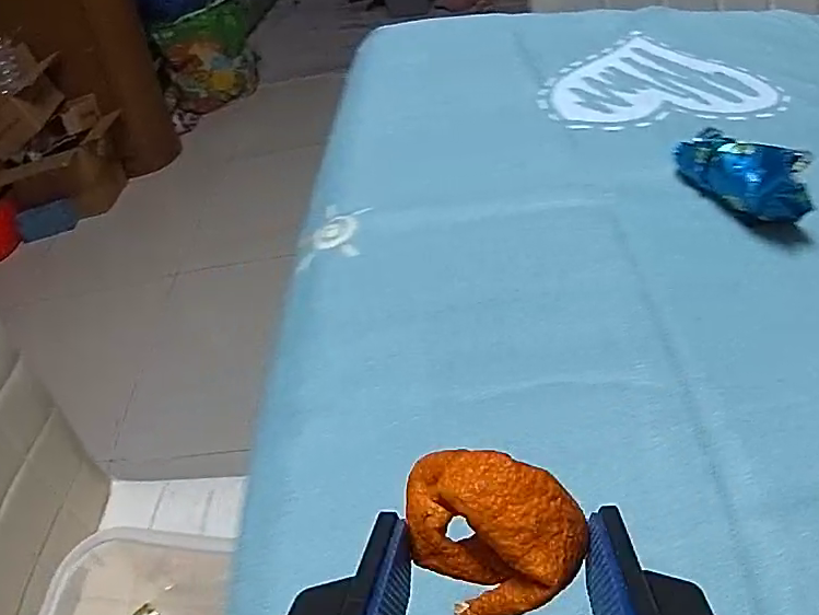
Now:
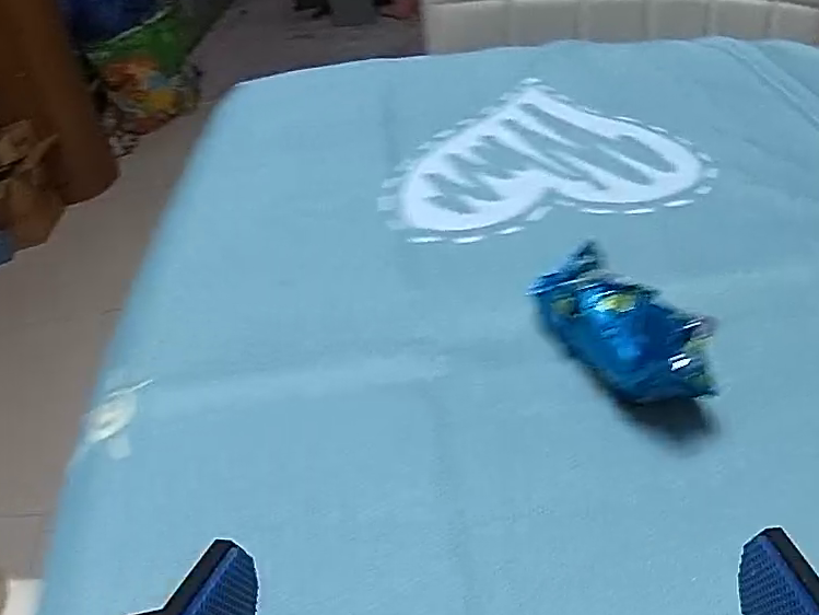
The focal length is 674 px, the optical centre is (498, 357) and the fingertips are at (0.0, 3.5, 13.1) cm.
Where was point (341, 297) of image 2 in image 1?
[520, 159]
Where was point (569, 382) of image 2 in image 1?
[705, 210]
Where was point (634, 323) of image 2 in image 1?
[755, 160]
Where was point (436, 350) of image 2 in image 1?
[603, 190]
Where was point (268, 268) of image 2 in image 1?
[452, 143]
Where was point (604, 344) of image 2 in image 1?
[734, 176]
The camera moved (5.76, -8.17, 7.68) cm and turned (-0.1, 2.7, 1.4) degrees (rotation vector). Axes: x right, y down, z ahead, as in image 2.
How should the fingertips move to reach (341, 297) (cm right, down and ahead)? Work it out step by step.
Same point in image 1: (520, 159)
Lens distortion: small
Without the rotation = (520, 159) rotated by (0.1, -2.7, -1.4) degrees = (483, 158)
Shift in x = 483 - 341 = 142 px
Pixels from centre = 483 - 498 = -15 px
Depth = (focal length · move right - pixels from centre · move ahead) / shift = (674 · 5.76 - (-15) · 7.68) / 142 = (3882.24 - (-115.2)) / 142 = 3997.44 / 142 = 28.2 cm
Right of the camera ≈ -6.7 cm
Down from the camera ≈ -2.6 cm
From the fingertips = (right, down, depth) - fingertips = (-6.7, -2.6, 28.2) - (0.0, 3.5, 13.1) = (-6.7, -6.1, 15.1) cm
If I closed now, would that point be between the fingertips? no
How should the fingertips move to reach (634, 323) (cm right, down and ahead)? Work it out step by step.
Same point in image 1: (755, 160)
Lens distortion: too large to triangulate
Depth by eye ≈ 20.7 cm
Right of the camera = (x - centre x) · depth / focal length = (634 - 498) · 20.7 / 674 = 4.2 cm
Down from the camera = (y - centre y) · depth / focal length = (323 - 357) · 20.7 / 674 = -1.0 cm
From the fingertips = (right, down, depth) - fingertips = (4.2, -1.0, 20.7) - (0.0, 3.5, 13.1) = (4.2, -4.5, 7.6) cm
If I closed now, would that point be between the fingertips? no
